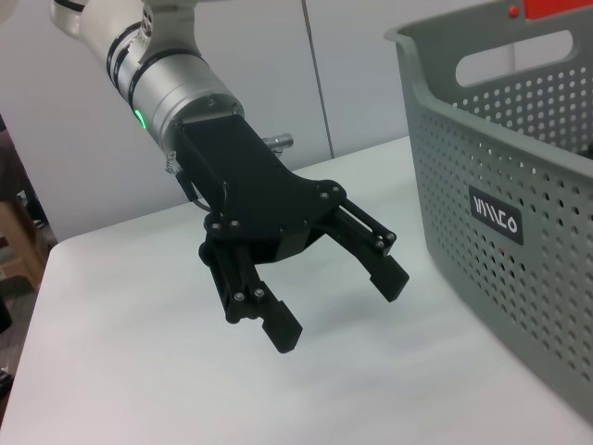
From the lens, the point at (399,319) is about 0.42 m away.
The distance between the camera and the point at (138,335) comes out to 0.48 m.
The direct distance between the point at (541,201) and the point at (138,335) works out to 0.34 m.
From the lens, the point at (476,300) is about 0.39 m away.
